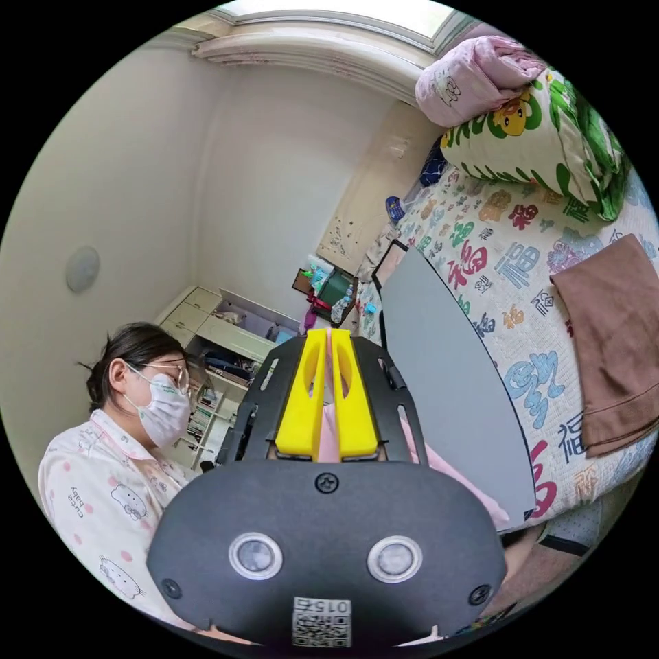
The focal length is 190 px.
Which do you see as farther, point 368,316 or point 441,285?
point 368,316

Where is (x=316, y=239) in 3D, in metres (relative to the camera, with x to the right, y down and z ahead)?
(-0.233, -1.476, 2.753)

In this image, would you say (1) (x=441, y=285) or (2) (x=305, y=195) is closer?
(1) (x=441, y=285)

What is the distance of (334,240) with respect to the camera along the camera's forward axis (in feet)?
8.871

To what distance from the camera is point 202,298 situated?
3640mm

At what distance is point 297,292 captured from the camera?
345.4 centimetres

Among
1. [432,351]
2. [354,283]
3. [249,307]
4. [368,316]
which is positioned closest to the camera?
[432,351]

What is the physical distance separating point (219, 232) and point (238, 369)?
2.544 meters

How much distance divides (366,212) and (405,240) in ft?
3.103

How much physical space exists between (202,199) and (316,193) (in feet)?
6.815

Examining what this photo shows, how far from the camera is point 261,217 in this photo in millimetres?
2628

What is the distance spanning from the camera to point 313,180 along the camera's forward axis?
2.162 meters

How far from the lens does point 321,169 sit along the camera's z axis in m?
2.038

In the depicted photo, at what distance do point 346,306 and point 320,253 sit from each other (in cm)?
96.4

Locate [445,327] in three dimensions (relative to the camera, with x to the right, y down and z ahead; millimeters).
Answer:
(545, -39, 831)

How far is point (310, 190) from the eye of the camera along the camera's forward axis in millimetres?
2262

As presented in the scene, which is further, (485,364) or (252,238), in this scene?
(252,238)

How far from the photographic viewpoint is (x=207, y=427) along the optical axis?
9.592 ft

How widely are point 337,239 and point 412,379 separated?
2.436 meters

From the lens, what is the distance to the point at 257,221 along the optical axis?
267.1cm

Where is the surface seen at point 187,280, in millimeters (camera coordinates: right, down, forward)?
(-3161, -1220, 3487)

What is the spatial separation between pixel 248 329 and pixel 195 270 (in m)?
1.817

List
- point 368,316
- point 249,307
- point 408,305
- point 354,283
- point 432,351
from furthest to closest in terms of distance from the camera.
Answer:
point 249,307, point 354,283, point 368,316, point 408,305, point 432,351
